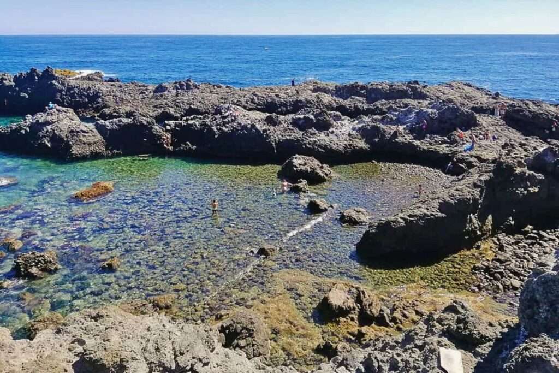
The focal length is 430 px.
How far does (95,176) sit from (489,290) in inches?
1211

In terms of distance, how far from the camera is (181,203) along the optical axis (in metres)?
30.1

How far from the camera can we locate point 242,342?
15.7 meters

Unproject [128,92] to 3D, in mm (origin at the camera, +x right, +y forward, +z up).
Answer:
(-23031, 64938, 14275)

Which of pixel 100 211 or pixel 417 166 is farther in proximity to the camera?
pixel 417 166

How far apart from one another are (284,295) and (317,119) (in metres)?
26.8

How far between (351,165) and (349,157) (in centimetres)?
115

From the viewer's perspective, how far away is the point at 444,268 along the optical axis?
71.5 feet

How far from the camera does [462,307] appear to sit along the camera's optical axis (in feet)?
45.6

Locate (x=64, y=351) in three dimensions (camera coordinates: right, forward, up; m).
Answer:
(-5.24, 10.39, -4.02)

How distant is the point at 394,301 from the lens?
19203mm

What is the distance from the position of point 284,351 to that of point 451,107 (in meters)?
34.1

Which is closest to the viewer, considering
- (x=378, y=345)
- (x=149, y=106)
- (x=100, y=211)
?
(x=378, y=345)

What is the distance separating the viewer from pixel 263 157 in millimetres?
40156

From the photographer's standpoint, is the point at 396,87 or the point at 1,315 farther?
the point at 396,87

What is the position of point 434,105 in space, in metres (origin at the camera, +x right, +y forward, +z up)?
(16.18, 44.66, 8.45)

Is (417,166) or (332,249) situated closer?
(332,249)

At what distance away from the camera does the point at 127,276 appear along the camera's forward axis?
21391 millimetres

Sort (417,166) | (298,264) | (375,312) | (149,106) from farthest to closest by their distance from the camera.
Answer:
(149,106), (417,166), (298,264), (375,312)

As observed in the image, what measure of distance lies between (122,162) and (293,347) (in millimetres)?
29672

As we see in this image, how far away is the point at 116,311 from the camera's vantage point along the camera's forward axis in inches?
650

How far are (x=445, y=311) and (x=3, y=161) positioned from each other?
42.2 m

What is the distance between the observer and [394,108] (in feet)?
156
